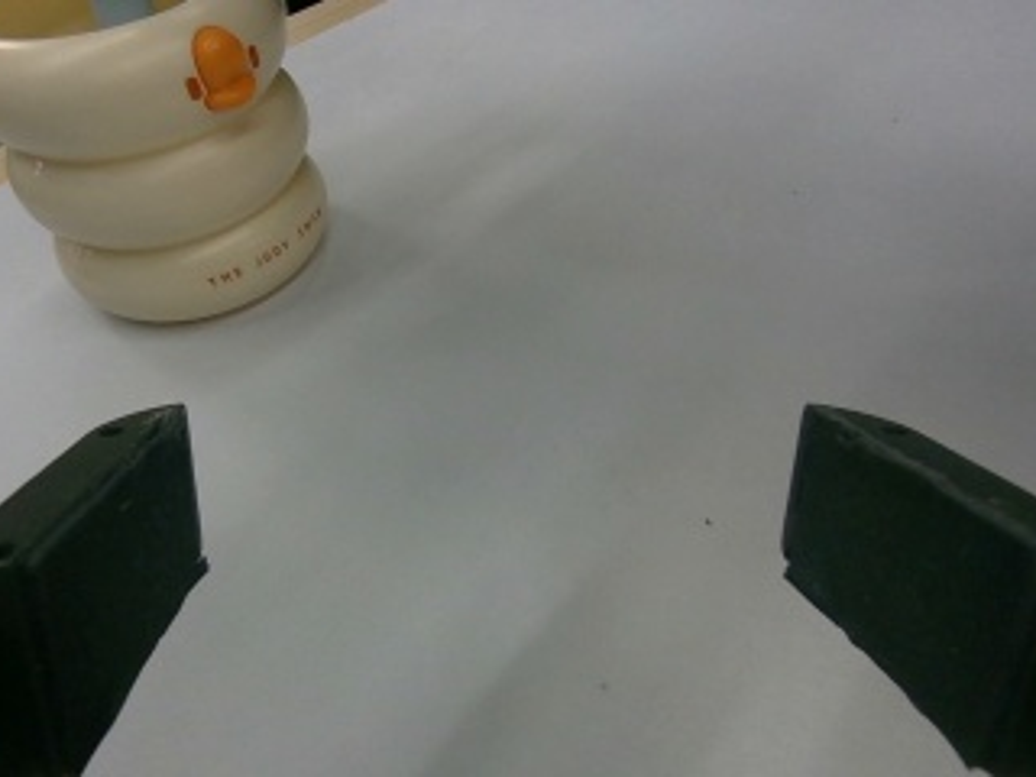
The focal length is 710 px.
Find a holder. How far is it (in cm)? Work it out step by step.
Position in the image: (153, 160)
Opposite edges: (8, 160), (309, 160)
Apparent size = 309 - 8 = 301 px
Actual size: about 9.5 cm
Distance = focal length * actual size / apparent size = 710 * 9.5 / 301 = 22.4 cm
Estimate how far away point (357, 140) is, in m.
0.346
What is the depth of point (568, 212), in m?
0.286
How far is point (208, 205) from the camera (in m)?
0.224
